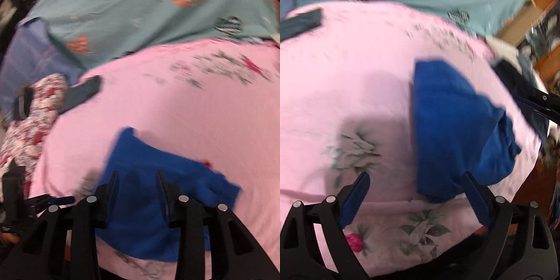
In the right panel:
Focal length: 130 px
Based on this photo, what's the distance between the pink floral sheet at (329, 86) and the spot at (462, 46)?
21.2 inches.

So how far away from us is the blue pants at (456, 131) in this picture?
6.3 inches.

what is distance of the pink floral sheet at (329, 86) to the camera
6.6 inches.

What distance separates the spot at (497, 178) from the camera?
6.6 inches.

Distance from the blue pants at (456, 131) to the spot at (497, 178)?
3.9 inches.

How far from the camera would you say the spot at (380, 35) is?
10.3 inches.

Is the spot at (411, 78) out past 20 inches from the camera?
No.

